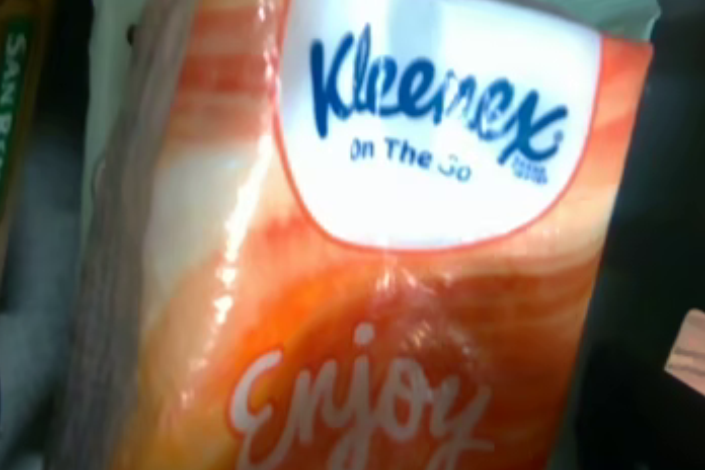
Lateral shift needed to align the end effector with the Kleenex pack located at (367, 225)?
Just about 0.5 inches right.

